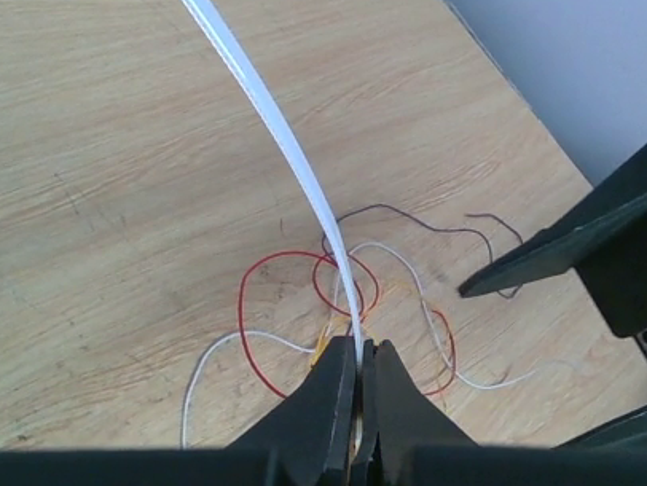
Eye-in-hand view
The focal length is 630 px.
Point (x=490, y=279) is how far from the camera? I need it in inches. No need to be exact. 10
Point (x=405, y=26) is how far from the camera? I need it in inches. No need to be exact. 28
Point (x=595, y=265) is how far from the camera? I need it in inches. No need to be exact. 11
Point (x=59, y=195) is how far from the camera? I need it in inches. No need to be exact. 16
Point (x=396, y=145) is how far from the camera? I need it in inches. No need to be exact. 23
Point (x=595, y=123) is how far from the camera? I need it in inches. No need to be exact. 31
